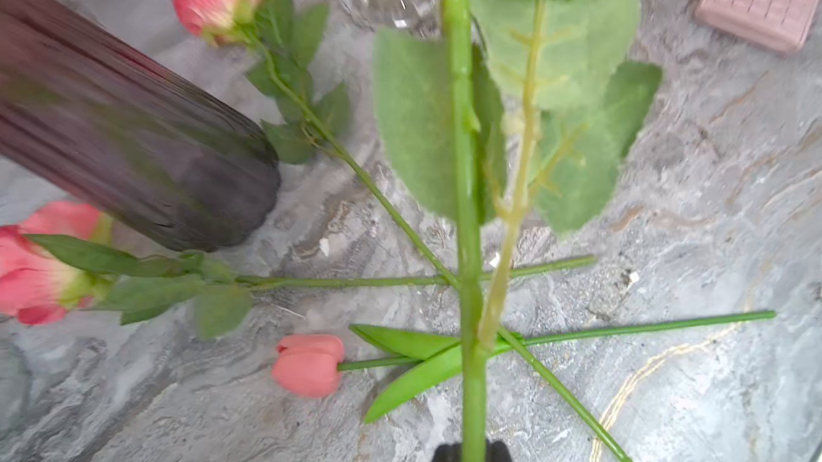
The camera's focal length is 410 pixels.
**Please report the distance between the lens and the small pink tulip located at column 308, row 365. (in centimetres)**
About 25.7 cm.

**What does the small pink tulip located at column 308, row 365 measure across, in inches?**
About 1.6 in.

